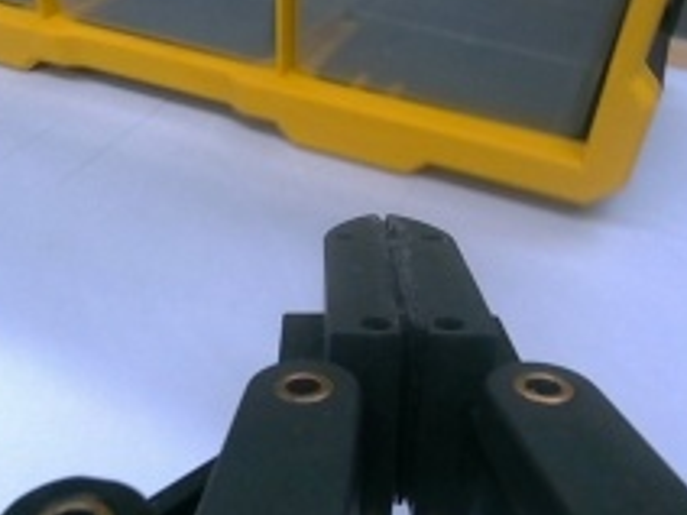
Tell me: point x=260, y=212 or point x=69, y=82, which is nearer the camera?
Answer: point x=260, y=212
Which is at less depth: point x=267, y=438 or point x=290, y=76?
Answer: point x=267, y=438
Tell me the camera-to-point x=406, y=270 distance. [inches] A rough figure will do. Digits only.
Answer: 4
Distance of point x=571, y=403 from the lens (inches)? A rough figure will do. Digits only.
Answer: 3
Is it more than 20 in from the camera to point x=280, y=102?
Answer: No.
